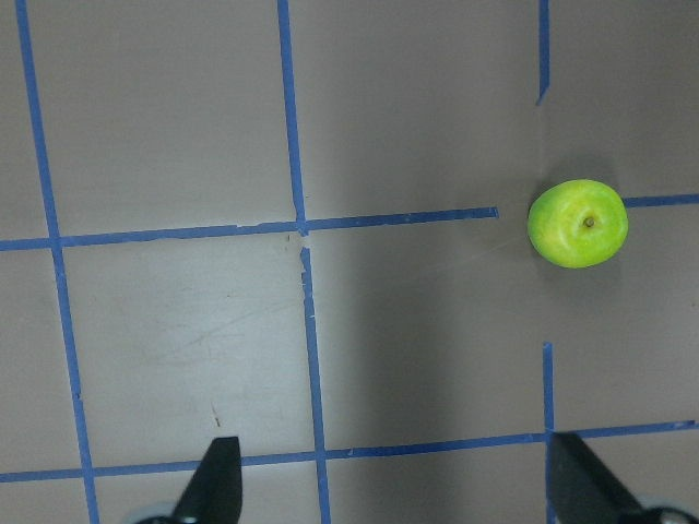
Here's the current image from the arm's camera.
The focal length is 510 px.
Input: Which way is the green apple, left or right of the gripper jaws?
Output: right
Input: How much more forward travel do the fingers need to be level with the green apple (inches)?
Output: 11.3 in
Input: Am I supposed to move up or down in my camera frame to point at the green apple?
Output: up
